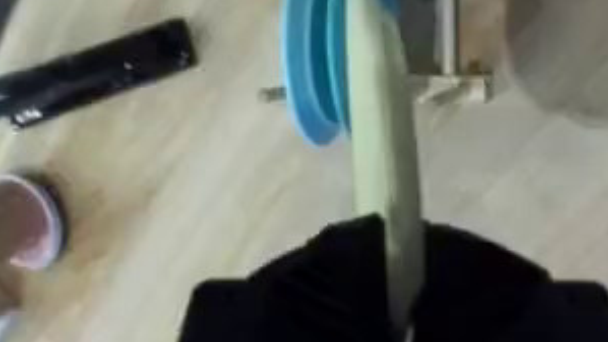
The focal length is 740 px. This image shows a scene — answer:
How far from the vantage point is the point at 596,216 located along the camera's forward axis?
0.41m

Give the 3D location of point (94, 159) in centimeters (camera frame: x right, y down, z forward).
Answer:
(-16.0, -0.8, 59.8)

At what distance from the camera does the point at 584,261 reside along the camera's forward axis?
42.3cm

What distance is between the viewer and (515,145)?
0.43 meters

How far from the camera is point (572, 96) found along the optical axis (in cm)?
40.7

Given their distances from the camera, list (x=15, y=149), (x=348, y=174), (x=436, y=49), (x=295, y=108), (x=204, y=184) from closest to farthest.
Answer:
(x=295, y=108) < (x=436, y=49) < (x=348, y=174) < (x=204, y=184) < (x=15, y=149)

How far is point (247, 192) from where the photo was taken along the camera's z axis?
533mm

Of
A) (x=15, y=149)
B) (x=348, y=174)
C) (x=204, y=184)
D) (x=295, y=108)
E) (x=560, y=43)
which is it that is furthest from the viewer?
(x=15, y=149)

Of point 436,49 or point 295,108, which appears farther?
point 436,49

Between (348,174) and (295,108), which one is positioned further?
(348,174)

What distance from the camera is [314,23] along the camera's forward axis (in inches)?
14.10

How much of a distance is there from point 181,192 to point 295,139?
0.11 metres

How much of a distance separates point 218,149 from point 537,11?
0.797ft

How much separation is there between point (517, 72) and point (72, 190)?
371 millimetres

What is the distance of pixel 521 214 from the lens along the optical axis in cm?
43.6

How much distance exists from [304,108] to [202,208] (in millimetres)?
208

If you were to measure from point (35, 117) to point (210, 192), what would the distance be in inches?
6.23

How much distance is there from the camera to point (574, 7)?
15.59 inches

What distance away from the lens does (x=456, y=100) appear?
43.1cm

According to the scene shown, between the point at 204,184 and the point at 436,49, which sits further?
the point at 204,184

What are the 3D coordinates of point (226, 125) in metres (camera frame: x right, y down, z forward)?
(-0.053, -0.032, 0.529)

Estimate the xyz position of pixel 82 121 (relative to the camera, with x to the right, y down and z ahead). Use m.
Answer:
(-0.167, -0.038, 0.595)

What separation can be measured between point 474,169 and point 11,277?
43.5cm
